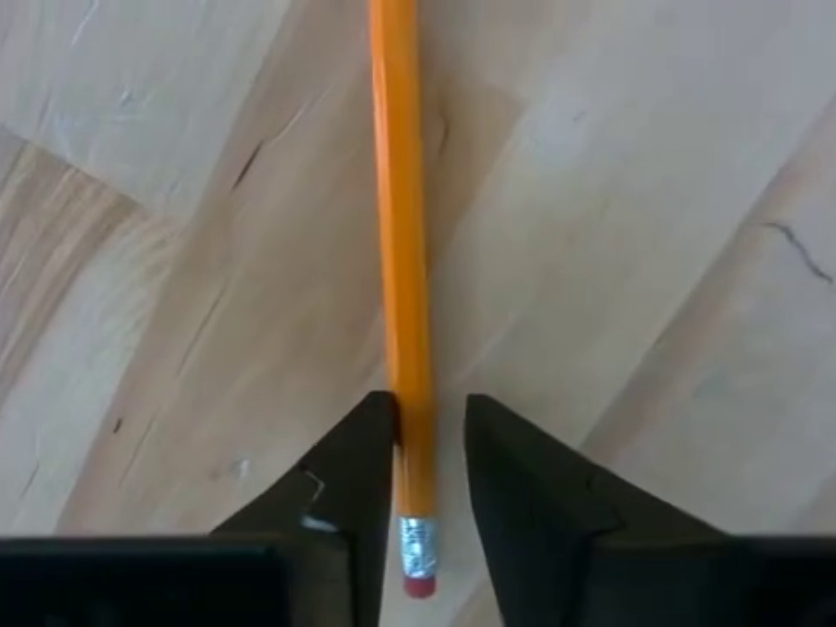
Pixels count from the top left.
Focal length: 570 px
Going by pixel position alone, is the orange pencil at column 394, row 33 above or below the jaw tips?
Above.
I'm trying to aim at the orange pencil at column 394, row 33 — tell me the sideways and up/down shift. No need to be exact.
1 cm left, 7 cm up.
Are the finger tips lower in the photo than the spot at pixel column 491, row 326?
Yes.
